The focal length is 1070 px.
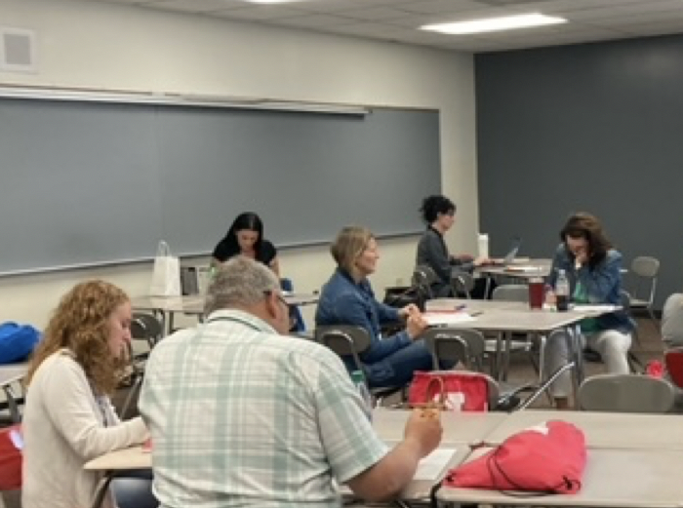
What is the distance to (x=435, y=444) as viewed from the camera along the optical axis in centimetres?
247

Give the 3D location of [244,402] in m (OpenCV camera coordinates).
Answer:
(-0.20, 0.31, 2.26)

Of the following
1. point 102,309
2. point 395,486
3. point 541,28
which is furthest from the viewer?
point 541,28

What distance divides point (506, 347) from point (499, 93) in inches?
250

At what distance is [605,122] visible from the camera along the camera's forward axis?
35.5 ft

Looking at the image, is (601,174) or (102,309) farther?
(601,174)

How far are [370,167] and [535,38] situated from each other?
2.07 m

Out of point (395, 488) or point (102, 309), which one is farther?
point (102, 309)

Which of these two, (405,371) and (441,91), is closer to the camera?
(405,371)

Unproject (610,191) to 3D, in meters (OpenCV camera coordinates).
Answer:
(2.75, -0.65, 10.83)

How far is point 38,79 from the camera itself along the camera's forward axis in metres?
7.47

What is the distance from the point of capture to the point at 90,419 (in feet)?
10.2

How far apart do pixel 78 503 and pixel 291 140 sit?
644cm

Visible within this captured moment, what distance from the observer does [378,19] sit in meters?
8.95

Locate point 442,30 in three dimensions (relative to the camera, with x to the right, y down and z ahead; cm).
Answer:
(91, -199, 969)

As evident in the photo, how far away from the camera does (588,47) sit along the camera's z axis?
35.6 ft

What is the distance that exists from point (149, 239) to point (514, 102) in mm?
4782

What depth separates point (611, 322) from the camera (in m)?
5.88

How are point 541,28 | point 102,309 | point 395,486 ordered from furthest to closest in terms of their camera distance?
1. point 541,28
2. point 102,309
3. point 395,486

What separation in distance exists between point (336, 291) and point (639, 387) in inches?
82.6

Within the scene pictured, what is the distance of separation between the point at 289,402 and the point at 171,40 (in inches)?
257

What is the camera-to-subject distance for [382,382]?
5.19 metres

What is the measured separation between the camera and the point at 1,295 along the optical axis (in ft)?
24.1
